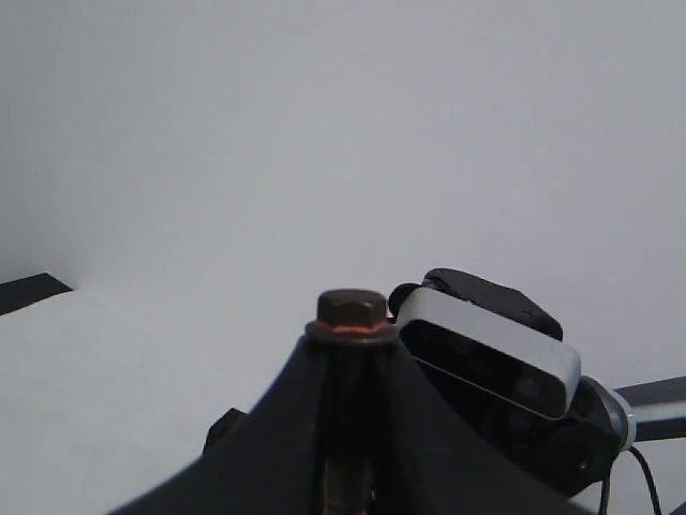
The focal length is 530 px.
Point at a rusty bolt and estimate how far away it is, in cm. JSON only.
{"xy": [344, 310], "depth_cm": 10.8}
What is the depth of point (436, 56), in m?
0.651
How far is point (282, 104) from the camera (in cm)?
69.9
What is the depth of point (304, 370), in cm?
9.7
